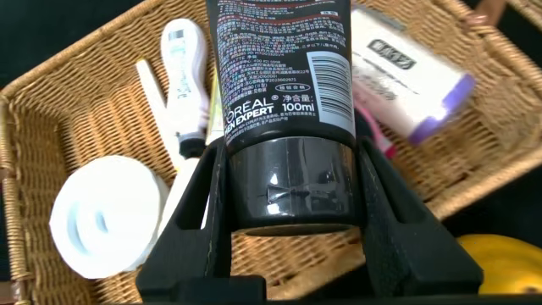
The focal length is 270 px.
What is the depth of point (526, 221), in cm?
20.7
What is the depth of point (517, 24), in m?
0.254
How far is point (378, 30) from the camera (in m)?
0.209
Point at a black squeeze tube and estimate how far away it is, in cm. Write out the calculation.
Pixel: (281, 41)
Opposite edges: (223, 119), (353, 111)
Size in the image = sqrt((353 - 223)^2 + (119 - 111)^2) = 130 px
True size ≈ 5.0 cm
Depth = focal length * true size / size in the image = 270 * 5.0 / 130 = 10.4 cm
